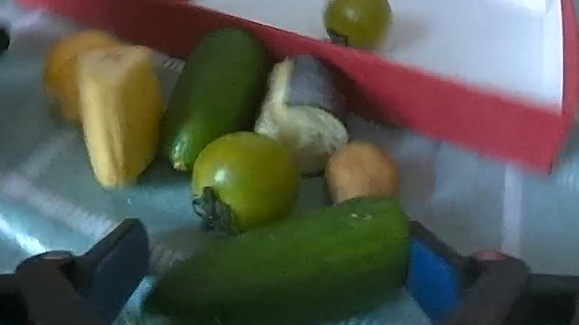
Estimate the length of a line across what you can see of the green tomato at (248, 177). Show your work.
Actual size: about 2.7 cm
Edge pixels: (226, 207), (277, 141)
Size in pixels = sqrt((277 - 226)^2 + (207 - 141)^2) = 83 px
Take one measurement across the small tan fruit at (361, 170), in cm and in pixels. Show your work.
Actual size: about 2.5 cm
Edge pixels: (325, 174), (396, 167)
Size in pixels = sqrt((396 - 325)^2 + (174 - 167)^2) = 71 px
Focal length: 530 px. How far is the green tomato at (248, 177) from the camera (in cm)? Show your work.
Distance = focal length * actual size / size in pixels = 530 * 2.7 / 83 = 17.2 cm
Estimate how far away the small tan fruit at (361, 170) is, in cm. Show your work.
Distance = focal length * actual size / size in pixels = 530 * 2.5 / 71 = 18.7 cm
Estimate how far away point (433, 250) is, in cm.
11.2
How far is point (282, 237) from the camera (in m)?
0.126
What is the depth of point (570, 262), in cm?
16.9
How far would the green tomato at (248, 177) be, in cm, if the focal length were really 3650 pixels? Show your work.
Distance = focal length * actual size / size in pixels = 3650 * 2.7 / 83 = 118.7 cm
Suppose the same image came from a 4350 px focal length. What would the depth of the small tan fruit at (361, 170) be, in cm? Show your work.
Distance = focal length * actual size / size in pixels = 4350 * 2.5 / 71 = 153.2 cm
